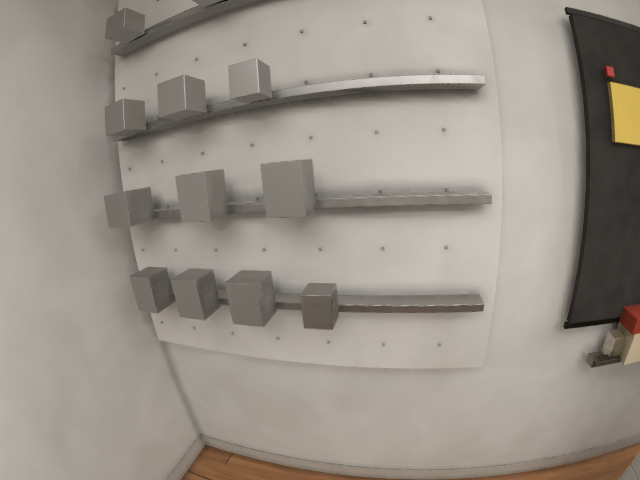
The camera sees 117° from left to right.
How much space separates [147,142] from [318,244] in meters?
0.714

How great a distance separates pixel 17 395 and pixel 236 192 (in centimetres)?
100.3

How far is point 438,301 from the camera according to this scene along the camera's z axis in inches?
32.29

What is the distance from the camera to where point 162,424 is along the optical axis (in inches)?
47.24

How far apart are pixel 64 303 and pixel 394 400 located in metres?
1.262

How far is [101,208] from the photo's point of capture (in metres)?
0.992

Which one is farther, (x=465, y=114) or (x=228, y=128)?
(x=228, y=128)

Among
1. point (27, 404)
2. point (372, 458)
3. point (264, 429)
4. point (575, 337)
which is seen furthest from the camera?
point (264, 429)

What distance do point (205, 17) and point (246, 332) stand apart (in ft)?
3.578

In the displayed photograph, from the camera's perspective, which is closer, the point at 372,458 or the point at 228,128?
the point at 228,128

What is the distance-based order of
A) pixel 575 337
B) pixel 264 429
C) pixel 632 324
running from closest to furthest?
pixel 632 324
pixel 575 337
pixel 264 429

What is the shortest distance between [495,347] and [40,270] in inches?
61.01

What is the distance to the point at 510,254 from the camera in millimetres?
835

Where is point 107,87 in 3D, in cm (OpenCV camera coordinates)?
(-85.7, -61.5, 95.1)

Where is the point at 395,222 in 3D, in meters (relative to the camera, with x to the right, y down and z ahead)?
(0.206, -0.048, 0.836)

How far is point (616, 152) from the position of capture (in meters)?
0.602

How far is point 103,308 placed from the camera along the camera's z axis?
983 mm

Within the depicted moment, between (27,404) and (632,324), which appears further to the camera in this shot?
(632,324)

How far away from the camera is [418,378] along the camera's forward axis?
3.355 feet

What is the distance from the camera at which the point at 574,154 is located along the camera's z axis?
701 millimetres

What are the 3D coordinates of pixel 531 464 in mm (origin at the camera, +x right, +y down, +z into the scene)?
(1044, 1108, 1006)

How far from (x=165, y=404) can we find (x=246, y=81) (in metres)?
1.438

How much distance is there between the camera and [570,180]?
28.53 inches
